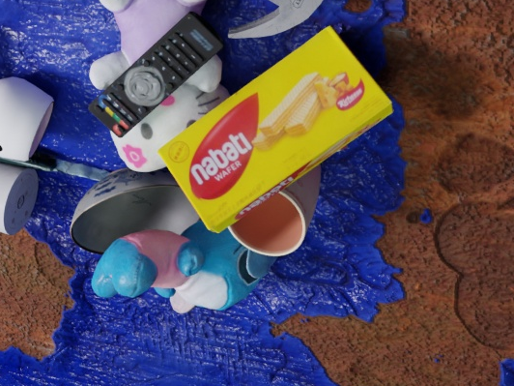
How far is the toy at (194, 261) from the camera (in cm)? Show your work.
Opposite edges: (104, 251), (258, 281)
True size: about 17.1 cm
Apparent size = sqrt((258 - 104)^2 + (281 - 251)^2) = 157 px
Focal length: about 890 px
Distance = focal length * true size / apparent size = 890 * 17.1 / 157 = 96.9 cm
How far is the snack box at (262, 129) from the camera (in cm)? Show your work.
Opposite edges: (184, 194), (364, 68)
True size: about 20.2 cm
Apparent size = sqrt((364 - 184)^2 + (194 - 68)^2) = 220 px
Distance = focal length * true size / apparent size = 890 * 20.2 / 220 = 81.7 cm
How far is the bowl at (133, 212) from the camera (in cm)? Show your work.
Opposite edges: (70, 234), (190, 202)
True size: about 13.7 cm
Apparent size = sqrt((190 - 70)^2 + (234 - 202)^2) = 124 px
Distance = focal length * true size / apparent size = 890 * 13.7 / 124 = 98.3 cm
